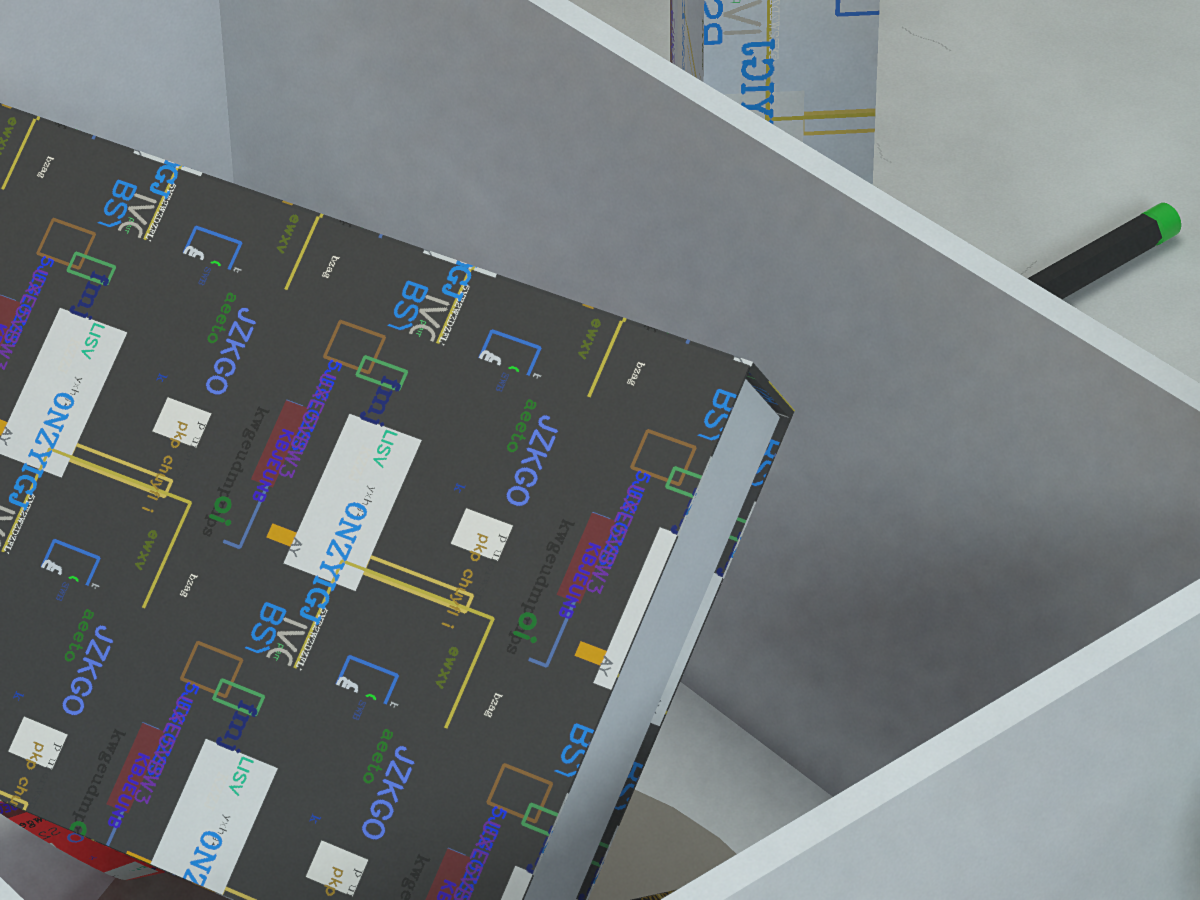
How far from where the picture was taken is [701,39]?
896mm

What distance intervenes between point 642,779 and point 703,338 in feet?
0.36

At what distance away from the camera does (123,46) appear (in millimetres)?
967

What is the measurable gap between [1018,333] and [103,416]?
7.23 inches

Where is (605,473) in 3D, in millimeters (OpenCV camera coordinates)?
(1, 4, 730)

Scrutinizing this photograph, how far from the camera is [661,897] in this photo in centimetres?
77.8

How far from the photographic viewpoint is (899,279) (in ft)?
2.63

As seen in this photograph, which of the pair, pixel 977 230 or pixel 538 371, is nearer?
pixel 538 371

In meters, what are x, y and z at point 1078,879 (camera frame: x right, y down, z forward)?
(0.088, 0.079, 0.711)

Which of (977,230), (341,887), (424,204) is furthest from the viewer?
(977,230)

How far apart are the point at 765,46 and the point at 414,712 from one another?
22.8cm

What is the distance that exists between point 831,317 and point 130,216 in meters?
0.15

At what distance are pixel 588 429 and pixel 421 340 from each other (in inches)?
1.58

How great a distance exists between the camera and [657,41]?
1181 mm

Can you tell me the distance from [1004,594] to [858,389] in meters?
0.05

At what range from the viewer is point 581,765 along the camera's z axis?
72.2 centimetres

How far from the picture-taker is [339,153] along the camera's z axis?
37.95 inches

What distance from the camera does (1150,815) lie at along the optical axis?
717mm

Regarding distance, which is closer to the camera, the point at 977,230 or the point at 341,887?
the point at 341,887

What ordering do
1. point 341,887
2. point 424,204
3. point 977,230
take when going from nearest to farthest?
point 341,887 < point 424,204 < point 977,230

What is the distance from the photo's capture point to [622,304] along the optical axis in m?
0.89

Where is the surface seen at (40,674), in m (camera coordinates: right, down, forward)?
(-0.109, 0.044, 0.754)
